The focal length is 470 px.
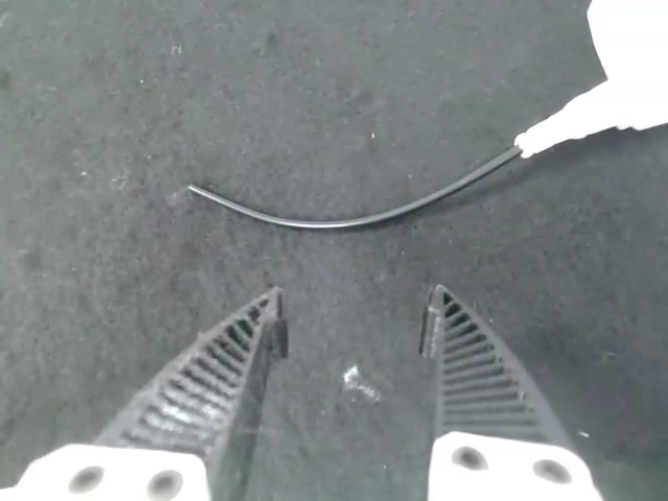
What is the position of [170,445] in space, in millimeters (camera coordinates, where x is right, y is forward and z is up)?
(-27, 81, -34)

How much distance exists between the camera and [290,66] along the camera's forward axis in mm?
193

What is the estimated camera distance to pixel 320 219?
0.177 metres

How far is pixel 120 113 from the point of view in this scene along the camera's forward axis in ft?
0.682

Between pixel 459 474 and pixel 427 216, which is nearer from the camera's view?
pixel 459 474

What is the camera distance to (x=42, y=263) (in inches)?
7.94

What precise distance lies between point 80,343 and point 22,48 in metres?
0.149

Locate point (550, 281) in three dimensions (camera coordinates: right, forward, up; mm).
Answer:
(72, 154, -12)

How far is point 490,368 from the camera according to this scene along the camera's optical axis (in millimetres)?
98

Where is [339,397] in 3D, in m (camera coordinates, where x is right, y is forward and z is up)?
(0.004, 0.163, -0.053)

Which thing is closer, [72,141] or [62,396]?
[62,396]

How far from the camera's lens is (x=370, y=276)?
0.168m

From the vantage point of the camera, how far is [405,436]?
155mm

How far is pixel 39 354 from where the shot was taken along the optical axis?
0.193m

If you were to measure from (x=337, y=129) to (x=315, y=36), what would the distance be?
0.042 metres

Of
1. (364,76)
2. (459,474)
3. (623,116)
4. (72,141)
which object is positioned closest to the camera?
(459,474)

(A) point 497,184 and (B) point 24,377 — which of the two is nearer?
(A) point 497,184

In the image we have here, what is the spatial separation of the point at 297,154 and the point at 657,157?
0.402 feet

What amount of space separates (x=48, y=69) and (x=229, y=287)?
142mm

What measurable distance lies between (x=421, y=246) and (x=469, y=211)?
0.021 meters

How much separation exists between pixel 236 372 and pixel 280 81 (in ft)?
0.434

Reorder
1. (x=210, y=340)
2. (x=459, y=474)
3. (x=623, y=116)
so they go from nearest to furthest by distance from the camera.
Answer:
(x=459, y=474) < (x=210, y=340) < (x=623, y=116)

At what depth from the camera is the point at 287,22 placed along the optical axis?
197 mm
